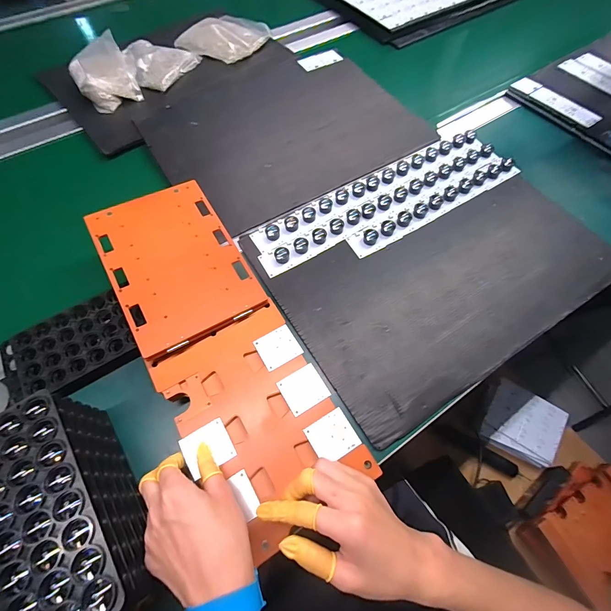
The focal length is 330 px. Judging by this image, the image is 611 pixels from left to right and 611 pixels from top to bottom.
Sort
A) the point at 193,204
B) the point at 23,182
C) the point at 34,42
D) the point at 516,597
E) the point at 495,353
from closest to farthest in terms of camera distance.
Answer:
1. the point at 516,597
2. the point at 495,353
3. the point at 193,204
4. the point at 23,182
5. the point at 34,42

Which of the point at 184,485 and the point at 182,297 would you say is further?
the point at 182,297

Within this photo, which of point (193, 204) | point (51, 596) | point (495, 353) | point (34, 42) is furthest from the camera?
point (34, 42)

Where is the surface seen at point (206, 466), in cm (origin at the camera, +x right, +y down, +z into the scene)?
(-9.8, 16.0, 32.8)

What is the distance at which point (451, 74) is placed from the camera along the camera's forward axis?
50.44 inches

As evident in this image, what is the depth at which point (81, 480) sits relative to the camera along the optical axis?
27.9 centimetres

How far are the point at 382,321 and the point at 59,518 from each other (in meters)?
0.38

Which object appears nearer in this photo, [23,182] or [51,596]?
[51,596]

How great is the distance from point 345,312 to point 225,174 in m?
0.34

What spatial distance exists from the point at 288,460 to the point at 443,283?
0.32 metres

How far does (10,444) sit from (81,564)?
0.12m

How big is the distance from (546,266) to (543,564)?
70.7 cm

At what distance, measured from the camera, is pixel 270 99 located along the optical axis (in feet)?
2.25

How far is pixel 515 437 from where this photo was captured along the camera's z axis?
83.5 centimetres

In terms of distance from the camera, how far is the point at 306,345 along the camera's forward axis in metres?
0.43

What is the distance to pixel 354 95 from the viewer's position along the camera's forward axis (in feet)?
2.21

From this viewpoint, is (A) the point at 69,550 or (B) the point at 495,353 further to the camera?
(B) the point at 495,353

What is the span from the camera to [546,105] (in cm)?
64.4

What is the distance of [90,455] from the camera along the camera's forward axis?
12.34 inches

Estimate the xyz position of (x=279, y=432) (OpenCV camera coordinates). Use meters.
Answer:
(-0.028, 0.138, 0.360)

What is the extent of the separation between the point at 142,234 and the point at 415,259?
39.1 centimetres

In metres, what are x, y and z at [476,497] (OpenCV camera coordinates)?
(0.366, 0.411, 0.709)

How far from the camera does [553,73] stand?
709 mm
